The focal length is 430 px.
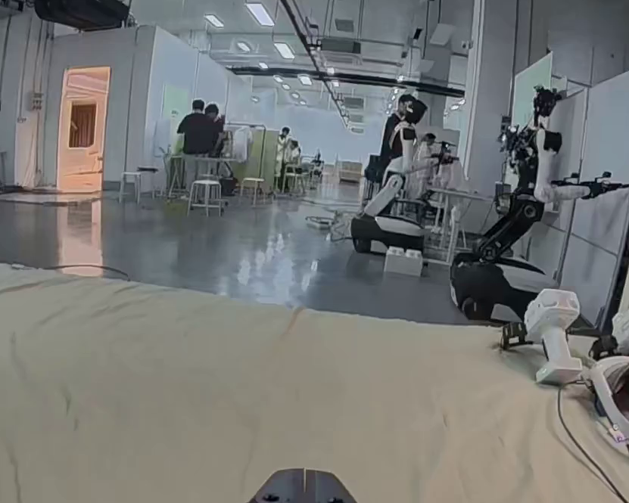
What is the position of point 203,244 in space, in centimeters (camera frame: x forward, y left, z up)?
(393.6, 104.0, 7.2)

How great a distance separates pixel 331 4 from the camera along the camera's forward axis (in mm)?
7119

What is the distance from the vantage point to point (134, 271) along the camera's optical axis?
2.908m

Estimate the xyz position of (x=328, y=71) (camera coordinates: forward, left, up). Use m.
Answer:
(6.925, -0.234, 3.066)

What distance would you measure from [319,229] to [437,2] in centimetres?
457.1

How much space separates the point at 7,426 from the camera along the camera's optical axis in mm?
440

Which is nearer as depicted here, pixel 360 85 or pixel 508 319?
pixel 508 319

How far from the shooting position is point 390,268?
357.5cm

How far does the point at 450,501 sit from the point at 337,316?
24.13 inches

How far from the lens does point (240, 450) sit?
49.3 centimetres

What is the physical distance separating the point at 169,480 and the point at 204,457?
2.30 inches

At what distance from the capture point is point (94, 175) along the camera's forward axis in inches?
272.89

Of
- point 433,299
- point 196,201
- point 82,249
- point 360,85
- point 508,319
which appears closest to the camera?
point 508,319

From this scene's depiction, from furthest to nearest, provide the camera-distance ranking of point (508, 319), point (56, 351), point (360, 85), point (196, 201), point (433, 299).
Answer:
point (360, 85) → point (196, 201) → point (433, 299) → point (508, 319) → point (56, 351)

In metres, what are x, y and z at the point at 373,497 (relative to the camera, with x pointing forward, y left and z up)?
(0.434, -0.069, -0.279)

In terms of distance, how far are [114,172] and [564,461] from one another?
744.3 centimetres

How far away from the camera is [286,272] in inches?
129.79

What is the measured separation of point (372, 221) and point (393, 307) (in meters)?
1.497

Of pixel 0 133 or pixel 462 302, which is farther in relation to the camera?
pixel 0 133

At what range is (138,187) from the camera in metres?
6.169

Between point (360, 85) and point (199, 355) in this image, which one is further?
point (360, 85)

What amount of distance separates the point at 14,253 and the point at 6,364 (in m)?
3.196

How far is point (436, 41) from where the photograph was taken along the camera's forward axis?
6.640 metres
